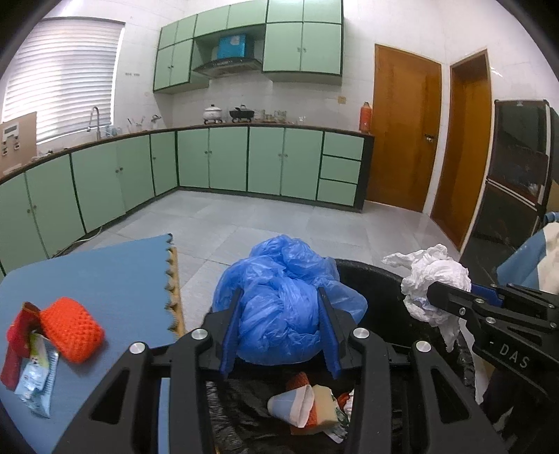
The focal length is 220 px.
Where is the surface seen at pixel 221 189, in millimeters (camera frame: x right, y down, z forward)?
(-631, -529, 2225)

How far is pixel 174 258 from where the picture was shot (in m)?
0.348

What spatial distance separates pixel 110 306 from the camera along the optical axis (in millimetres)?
224

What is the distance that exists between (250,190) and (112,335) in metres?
2.056

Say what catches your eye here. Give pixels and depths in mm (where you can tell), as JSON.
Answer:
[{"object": "pale packet", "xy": [37, 377]}, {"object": "blue foam mat", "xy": [105, 279], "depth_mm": 269}, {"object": "black lined trash bin", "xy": [370, 276], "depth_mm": 322}, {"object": "orange foam net", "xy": [72, 328]}, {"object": "red wrapper", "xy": [21, 332]}, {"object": "crumpled blue plastic bag", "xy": [280, 297], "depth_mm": 106}]

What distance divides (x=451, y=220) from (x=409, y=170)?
77.0cm

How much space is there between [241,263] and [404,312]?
30.2cm

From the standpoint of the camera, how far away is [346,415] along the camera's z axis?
0.927ft

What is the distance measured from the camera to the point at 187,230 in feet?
4.915

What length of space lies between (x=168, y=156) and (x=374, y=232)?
2.228m

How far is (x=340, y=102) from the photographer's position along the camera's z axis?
1.940m

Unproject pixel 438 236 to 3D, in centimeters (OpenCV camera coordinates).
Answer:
(156.9, -1.9, 168.8)

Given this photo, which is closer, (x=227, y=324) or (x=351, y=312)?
(x=227, y=324)

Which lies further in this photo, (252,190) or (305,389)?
(252,190)

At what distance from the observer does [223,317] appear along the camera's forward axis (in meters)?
0.088

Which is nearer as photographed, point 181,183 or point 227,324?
point 227,324

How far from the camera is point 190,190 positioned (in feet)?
7.639

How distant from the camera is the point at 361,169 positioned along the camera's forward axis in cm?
176.5
